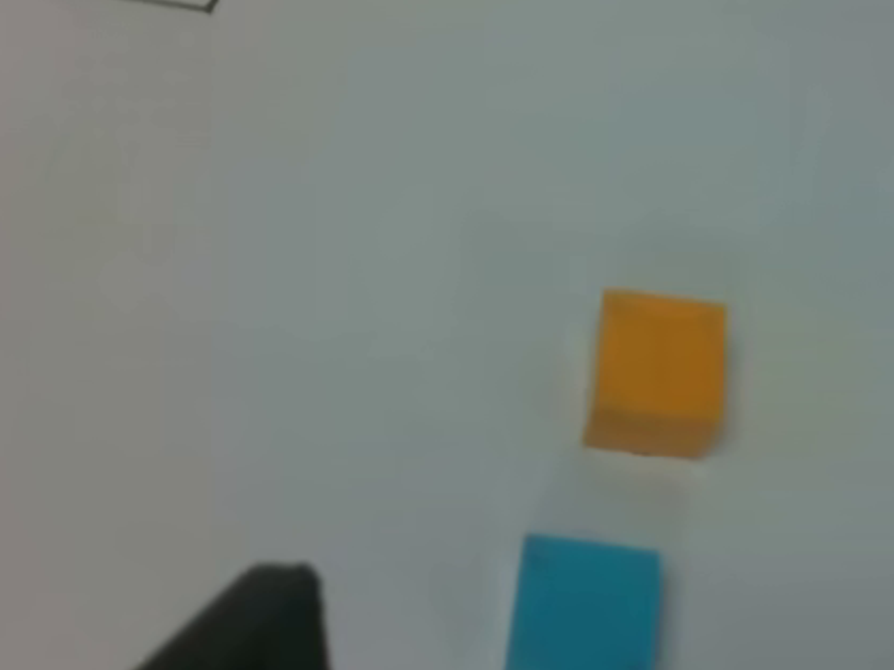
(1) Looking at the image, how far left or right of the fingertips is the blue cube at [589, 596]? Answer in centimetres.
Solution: 1 cm left
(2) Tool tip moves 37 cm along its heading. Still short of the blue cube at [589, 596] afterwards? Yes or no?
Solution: no
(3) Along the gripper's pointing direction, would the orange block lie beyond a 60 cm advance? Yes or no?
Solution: no
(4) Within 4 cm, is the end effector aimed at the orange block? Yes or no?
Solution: no
